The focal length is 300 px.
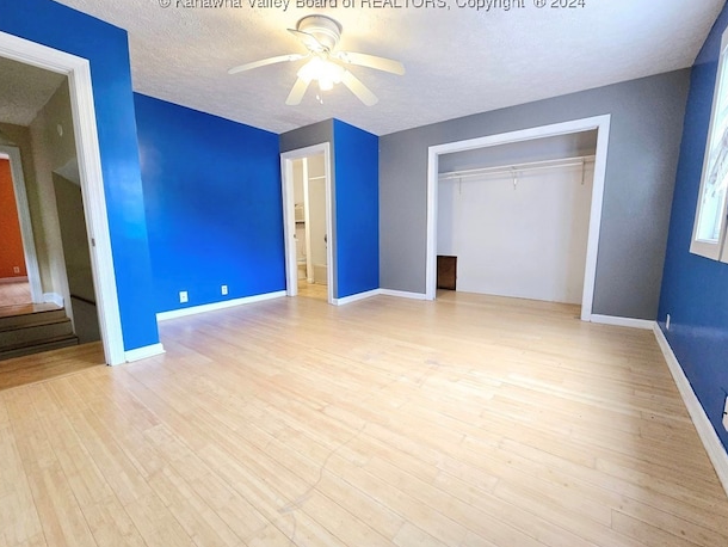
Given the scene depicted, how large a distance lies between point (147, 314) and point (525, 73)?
3.96 metres

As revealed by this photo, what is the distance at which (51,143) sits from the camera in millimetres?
3482

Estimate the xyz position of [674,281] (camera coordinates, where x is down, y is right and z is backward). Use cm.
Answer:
(6, 256, -241)

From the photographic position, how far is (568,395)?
6.04 feet

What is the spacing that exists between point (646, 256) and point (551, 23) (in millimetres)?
2371

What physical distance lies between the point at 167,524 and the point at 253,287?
145 inches

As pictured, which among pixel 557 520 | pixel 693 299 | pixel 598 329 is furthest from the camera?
pixel 598 329

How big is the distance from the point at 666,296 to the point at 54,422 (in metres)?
4.58

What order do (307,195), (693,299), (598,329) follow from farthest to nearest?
(307,195) → (598,329) → (693,299)

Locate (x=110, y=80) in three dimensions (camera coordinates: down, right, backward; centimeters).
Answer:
(-140, -183, -225)

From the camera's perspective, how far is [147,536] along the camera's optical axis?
1.03 m

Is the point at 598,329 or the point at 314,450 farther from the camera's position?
the point at 598,329

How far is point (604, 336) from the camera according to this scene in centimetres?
285

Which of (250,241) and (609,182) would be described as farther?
(250,241)

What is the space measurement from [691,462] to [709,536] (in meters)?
0.44

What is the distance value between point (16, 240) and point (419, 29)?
28.7ft

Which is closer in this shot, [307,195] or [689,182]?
[689,182]

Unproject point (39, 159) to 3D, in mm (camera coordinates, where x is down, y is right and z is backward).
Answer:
(-1460, -4146, -3996)

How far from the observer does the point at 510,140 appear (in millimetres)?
3594

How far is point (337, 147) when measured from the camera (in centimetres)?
408

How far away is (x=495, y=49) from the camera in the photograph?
2.40 metres

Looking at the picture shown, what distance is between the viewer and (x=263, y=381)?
2121 mm

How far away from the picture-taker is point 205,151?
389 cm
